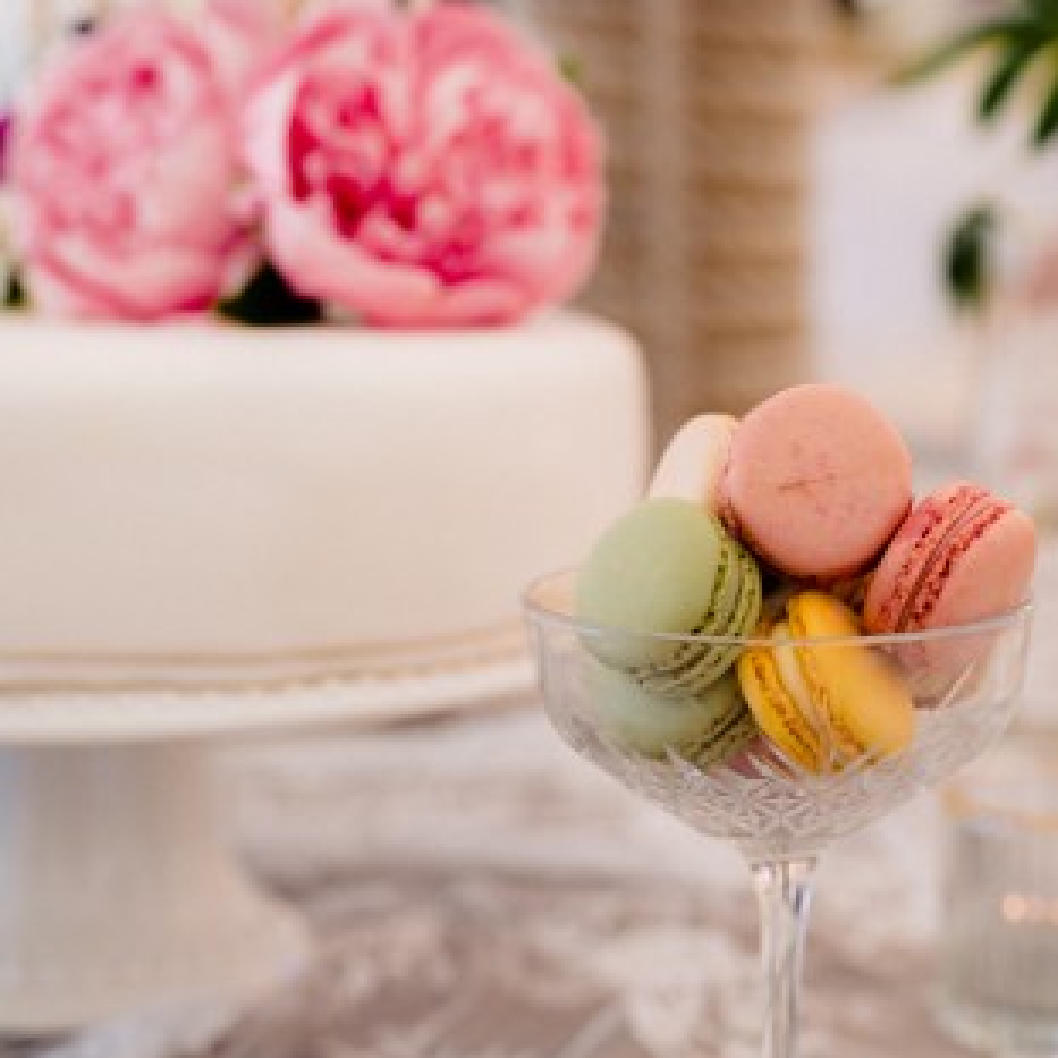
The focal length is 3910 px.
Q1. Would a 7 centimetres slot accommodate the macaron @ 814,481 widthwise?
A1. yep

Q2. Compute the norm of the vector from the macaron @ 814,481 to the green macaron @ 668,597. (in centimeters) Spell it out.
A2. four centimetres

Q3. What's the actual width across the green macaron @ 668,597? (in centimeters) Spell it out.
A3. four centimetres

